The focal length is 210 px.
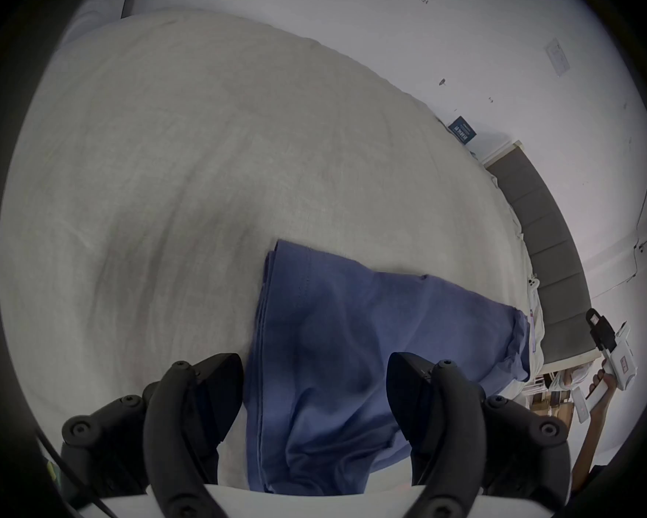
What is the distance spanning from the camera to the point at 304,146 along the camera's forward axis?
0.199 metres

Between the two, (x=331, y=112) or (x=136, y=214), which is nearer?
(x=136, y=214)

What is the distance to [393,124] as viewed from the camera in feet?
1.169

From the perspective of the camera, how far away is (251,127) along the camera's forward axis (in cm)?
17.5

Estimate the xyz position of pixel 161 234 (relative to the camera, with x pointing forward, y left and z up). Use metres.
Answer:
(0.108, 0.105, 0.016)

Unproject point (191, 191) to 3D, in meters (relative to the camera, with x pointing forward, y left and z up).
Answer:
(0.127, 0.095, 0.050)

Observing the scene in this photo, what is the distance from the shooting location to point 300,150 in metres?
0.194

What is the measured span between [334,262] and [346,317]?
0.041m

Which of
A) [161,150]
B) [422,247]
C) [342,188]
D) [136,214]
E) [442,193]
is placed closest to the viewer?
[136,214]

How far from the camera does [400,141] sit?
1.093 feet

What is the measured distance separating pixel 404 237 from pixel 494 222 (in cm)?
54.3

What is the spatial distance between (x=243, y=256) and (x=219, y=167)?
0.257ft

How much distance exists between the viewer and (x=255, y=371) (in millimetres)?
106

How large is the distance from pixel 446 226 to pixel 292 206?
261mm

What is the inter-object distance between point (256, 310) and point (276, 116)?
0.683 ft

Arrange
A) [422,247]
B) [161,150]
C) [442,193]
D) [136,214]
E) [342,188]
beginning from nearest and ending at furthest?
[136,214]
[161,150]
[342,188]
[422,247]
[442,193]

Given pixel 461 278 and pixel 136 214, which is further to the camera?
pixel 461 278

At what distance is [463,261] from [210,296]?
0.353 m

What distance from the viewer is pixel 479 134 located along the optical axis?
2.805ft

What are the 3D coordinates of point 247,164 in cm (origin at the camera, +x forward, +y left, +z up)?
(15.8, 6.4, 8.1)

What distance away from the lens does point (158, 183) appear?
0.116 m

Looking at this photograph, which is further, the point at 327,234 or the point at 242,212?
the point at 327,234

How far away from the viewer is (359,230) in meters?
0.193
